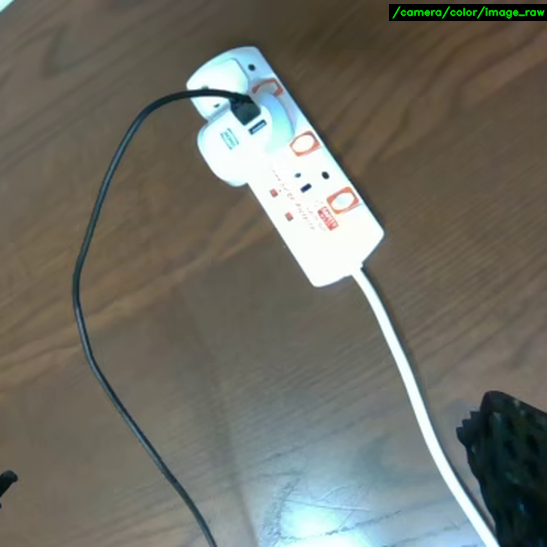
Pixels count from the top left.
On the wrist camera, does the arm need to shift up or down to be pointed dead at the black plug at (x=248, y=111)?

up

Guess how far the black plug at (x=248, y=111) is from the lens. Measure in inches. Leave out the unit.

14.1

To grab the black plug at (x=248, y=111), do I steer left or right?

right

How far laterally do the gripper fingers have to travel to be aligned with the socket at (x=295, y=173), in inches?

2.6 right

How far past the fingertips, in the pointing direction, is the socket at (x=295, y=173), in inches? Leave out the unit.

12.0

